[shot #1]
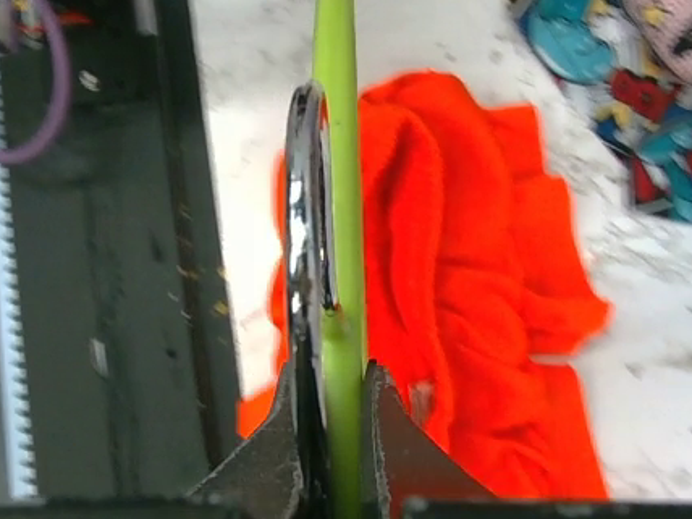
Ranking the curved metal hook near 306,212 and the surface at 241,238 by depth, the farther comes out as the surface at 241,238.
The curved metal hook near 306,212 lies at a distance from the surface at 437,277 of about twenty-nine centimetres.
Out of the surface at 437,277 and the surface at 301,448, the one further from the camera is the surface at 437,277.
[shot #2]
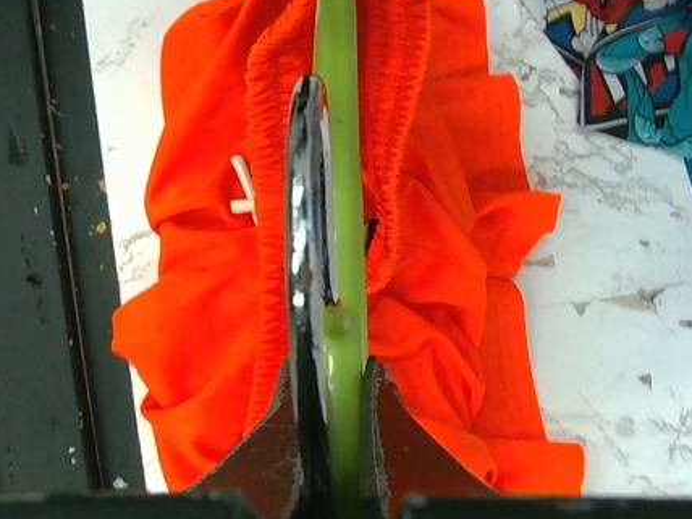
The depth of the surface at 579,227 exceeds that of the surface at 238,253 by seven centimetres.
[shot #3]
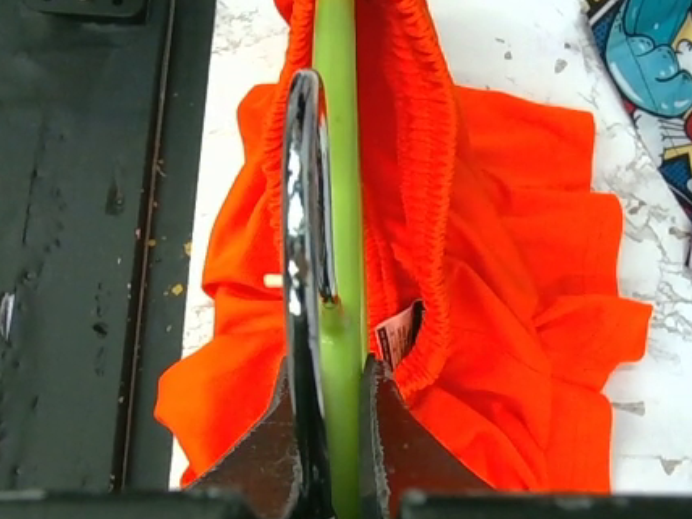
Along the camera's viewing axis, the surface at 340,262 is fourteen centimetres out.
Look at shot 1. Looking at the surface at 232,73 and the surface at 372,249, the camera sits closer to the surface at 372,249.
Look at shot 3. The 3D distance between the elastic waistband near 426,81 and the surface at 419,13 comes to two centimetres.
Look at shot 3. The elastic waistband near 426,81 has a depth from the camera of twenty-one centimetres.
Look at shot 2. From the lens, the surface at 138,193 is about thirty-six centimetres away.
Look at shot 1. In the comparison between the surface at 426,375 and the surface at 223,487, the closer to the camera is the surface at 223,487.
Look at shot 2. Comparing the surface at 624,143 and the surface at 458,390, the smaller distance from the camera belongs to the surface at 458,390.
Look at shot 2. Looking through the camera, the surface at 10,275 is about thirty-four centimetres away.
